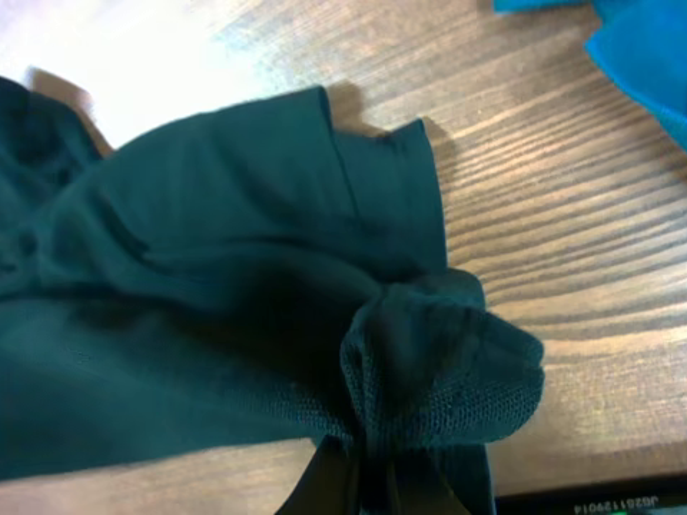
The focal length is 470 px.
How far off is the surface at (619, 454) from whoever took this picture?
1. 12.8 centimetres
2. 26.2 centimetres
2. 26.2 centimetres
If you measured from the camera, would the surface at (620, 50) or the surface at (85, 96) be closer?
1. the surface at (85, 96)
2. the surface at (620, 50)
2. the surface at (620, 50)
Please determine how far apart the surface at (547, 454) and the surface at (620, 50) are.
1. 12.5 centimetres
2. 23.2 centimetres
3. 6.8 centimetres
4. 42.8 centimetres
2. 23.2 centimetres
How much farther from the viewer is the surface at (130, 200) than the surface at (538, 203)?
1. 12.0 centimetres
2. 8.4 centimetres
2. 8.4 centimetres
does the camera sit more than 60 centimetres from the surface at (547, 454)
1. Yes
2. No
2. No
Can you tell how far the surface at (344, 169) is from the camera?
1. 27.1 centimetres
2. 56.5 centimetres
1. 27.1 centimetres
